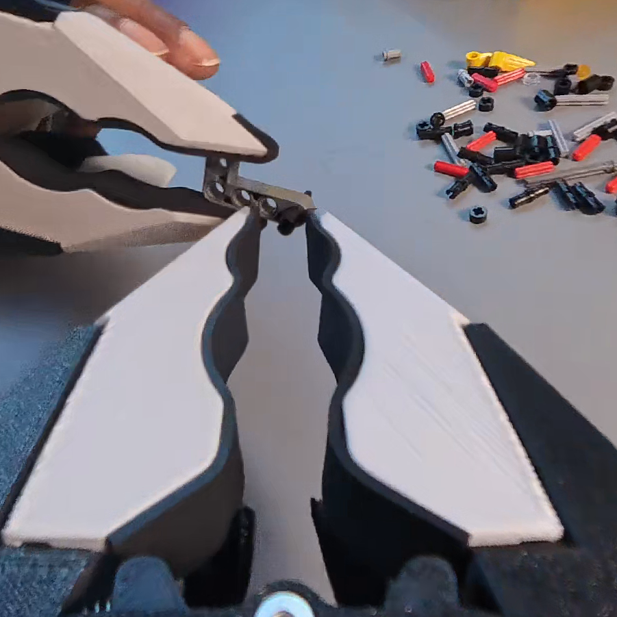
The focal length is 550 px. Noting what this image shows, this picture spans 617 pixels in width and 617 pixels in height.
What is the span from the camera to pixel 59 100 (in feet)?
0.472

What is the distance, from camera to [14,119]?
18.2cm

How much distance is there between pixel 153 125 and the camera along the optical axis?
5.51 inches

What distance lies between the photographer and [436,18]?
0.334m

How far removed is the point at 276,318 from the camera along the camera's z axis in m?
0.228

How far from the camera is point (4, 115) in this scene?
0.179 m

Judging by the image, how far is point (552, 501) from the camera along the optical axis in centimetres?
7.0
